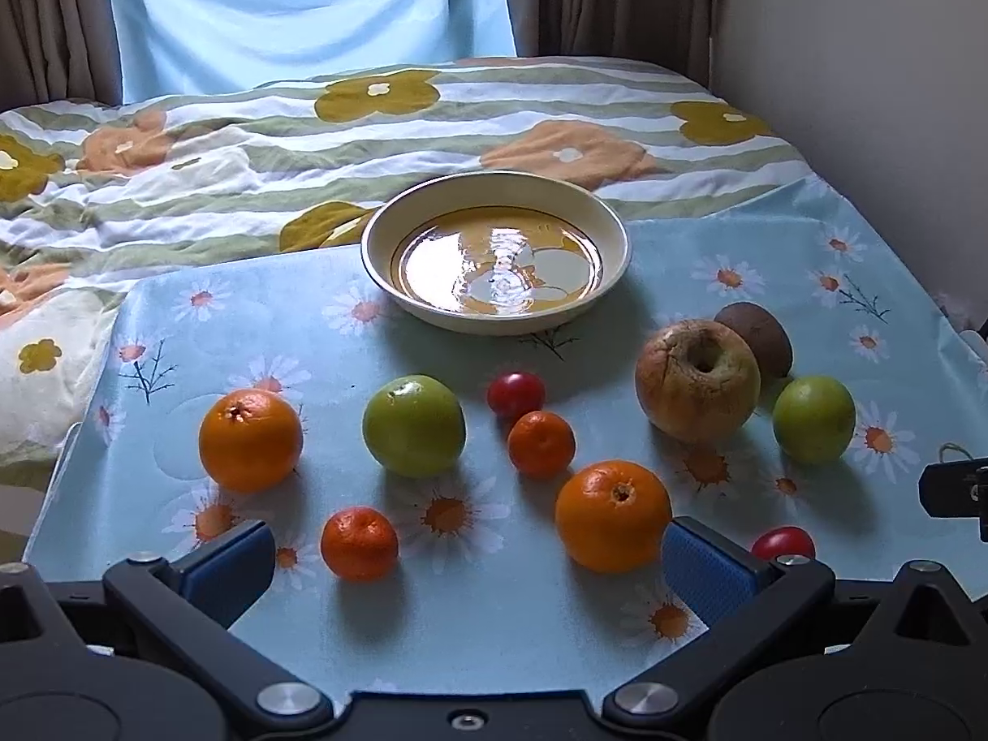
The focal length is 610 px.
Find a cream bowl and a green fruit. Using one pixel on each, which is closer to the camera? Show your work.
Cream bowl: at (488, 189), depth ≈ 50.5 cm
Green fruit: at (412, 424), depth ≈ 30.9 cm
Comparison: 30.9 < 50.5
Answer: green fruit
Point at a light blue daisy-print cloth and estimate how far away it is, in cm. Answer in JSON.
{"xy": [484, 606], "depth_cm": 28.2}
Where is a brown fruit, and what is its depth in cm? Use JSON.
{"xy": [750, 320], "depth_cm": 36.6}
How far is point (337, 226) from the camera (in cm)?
84.1
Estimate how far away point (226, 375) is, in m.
0.40
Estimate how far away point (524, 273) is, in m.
0.45
